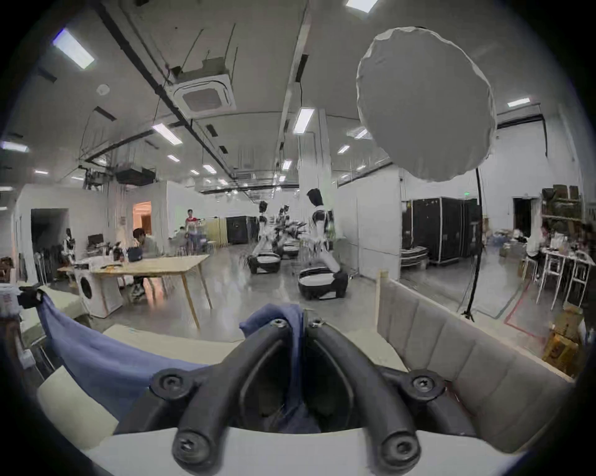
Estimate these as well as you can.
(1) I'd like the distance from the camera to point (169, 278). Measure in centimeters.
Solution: 266.8 cm
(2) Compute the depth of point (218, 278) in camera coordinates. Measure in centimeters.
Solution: 348.3 cm
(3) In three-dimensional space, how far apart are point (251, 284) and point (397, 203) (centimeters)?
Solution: 278.8 cm
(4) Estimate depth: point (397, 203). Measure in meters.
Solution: 2.161 m
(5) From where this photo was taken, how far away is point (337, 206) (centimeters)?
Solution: 370.5 cm
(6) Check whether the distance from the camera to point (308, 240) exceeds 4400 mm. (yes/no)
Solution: no
